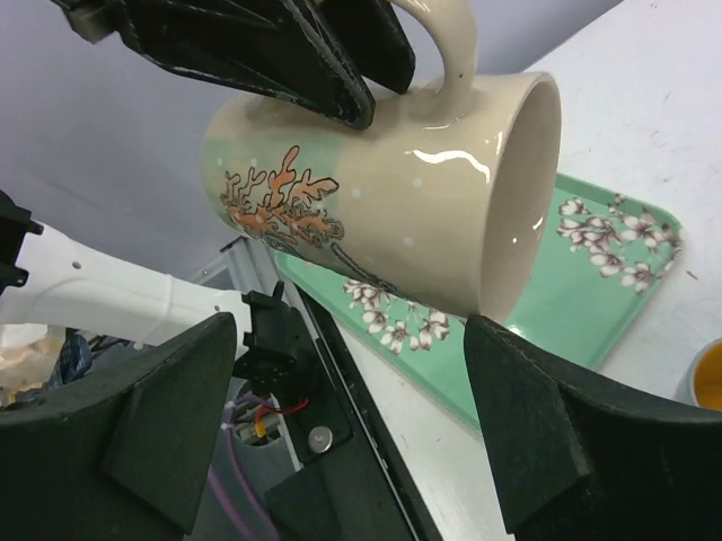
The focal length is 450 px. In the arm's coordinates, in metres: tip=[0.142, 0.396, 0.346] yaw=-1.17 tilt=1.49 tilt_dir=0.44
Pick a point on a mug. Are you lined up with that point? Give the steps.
Mug: at (424, 205)
Where the gripper would land, going straight down: (504, 485)
Error right in the image ≈ 0.035 m (measured parallel to the ground, though from here the point appears left of the landing spot)
Error up in the image ≈ 0.023 m
Image right, in the arm's axes = (cos(yaw), sin(yaw)) = (cos(-1.17), sin(-1.17)) = (0.390, -0.921)
Image up, in the arm's axes = (-sin(yaw), cos(yaw)) = (0.921, 0.390)
Move = error right × image right + error up × image up = 0.035 × (0.390, -0.921) + 0.023 × (0.921, 0.390) = (0.035, -0.023) m
Goal = tip + move = (0.142, 0.396) + (0.035, -0.023) = (0.177, 0.373) m
Distance to move = √(0.035² + (-0.023)²) = 0.042 m
Lined up (within 0.02 m)? 0.042 ≥ 0.02, so no
